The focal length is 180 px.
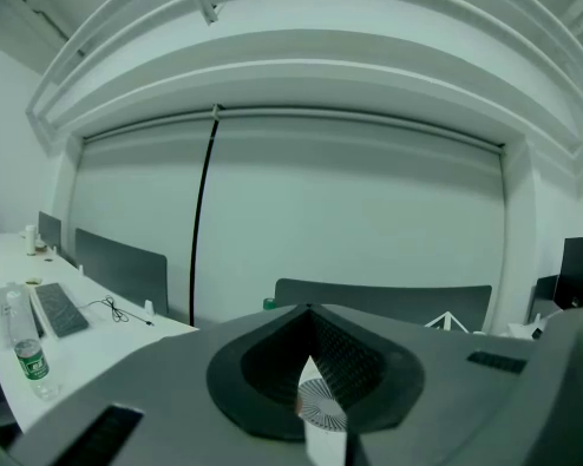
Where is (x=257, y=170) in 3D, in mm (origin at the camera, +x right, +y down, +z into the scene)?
(-167, -304, 831)

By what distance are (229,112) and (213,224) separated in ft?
2.02

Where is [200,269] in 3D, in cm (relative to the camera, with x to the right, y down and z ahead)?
(-47.4, 19.4, 87.7)

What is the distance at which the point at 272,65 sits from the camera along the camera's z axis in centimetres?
60.9

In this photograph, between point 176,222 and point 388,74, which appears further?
point 176,222

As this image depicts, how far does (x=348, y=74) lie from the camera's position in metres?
0.56

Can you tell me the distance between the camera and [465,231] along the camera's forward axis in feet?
2.22

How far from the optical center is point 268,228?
82.1 centimetres

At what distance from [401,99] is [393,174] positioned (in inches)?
14.19

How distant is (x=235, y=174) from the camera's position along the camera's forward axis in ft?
2.78

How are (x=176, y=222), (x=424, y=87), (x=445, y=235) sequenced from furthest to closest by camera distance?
(x=176, y=222), (x=445, y=235), (x=424, y=87)

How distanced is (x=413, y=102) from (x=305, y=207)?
725 millimetres

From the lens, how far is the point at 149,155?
94.4cm

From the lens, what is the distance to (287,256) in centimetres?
80.8

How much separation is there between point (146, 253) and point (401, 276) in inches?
41.90

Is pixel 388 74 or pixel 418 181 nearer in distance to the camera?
pixel 388 74

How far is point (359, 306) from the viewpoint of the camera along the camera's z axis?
496mm

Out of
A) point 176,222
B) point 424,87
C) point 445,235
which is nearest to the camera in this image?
point 424,87

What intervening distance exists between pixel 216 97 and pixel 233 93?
10.6cm

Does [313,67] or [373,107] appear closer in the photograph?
[313,67]

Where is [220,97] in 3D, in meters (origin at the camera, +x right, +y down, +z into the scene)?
(-0.392, -0.707, 0.761)

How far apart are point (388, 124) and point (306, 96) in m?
0.44

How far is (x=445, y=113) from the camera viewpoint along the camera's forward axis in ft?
1.91
